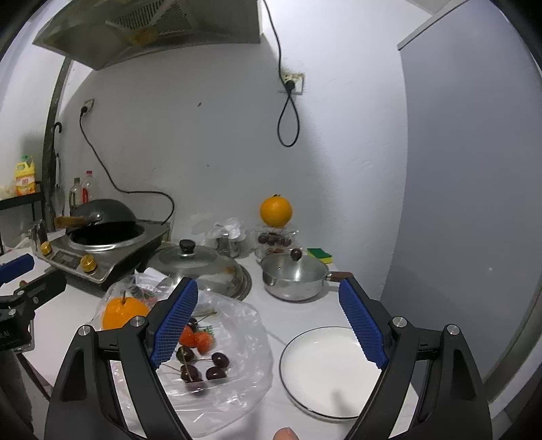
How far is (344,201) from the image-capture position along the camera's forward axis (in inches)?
28.81

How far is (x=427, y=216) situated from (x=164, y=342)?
0.560m

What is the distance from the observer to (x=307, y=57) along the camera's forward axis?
0.615m

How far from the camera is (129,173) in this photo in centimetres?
71.1

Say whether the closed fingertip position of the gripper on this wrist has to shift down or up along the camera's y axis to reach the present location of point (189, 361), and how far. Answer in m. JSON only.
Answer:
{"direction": "down", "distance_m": 0.172}

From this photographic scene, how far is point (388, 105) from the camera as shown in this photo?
0.648 metres

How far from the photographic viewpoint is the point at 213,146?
2.281 feet

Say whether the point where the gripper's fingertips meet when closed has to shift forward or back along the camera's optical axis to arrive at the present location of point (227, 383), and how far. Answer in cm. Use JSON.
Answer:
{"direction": "forward", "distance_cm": 8.9}

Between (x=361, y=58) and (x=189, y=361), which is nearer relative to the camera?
(x=189, y=361)

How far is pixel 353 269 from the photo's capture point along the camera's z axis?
2.581ft

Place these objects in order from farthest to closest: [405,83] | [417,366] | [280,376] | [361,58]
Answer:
[361,58]
[405,83]
[417,366]
[280,376]

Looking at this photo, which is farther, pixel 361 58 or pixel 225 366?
pixel 361 58

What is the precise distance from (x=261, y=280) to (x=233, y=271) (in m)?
0.089

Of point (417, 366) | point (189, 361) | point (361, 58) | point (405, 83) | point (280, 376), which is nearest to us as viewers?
point (280, 376)

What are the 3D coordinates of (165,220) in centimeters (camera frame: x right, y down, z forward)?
(-38.8, -0.3, 72.5)

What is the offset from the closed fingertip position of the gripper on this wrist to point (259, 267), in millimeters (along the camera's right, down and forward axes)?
(-27, 104, 498)

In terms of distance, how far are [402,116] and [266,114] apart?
0.570 metres

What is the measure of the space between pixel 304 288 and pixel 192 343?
10.04 inches

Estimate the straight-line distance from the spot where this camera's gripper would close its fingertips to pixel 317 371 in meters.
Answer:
0.229

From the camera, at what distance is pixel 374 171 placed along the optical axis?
0.707 m

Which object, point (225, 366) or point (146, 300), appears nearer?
point (225, 366)

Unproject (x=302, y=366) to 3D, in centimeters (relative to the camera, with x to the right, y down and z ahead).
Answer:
(5.2, 21.7, 25.3)

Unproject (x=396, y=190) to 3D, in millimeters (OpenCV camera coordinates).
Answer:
(517, -123, 719)

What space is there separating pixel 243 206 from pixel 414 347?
708mm

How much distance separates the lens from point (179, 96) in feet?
2.137

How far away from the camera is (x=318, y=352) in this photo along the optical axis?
28.1 centimetres

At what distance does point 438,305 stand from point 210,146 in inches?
32.96
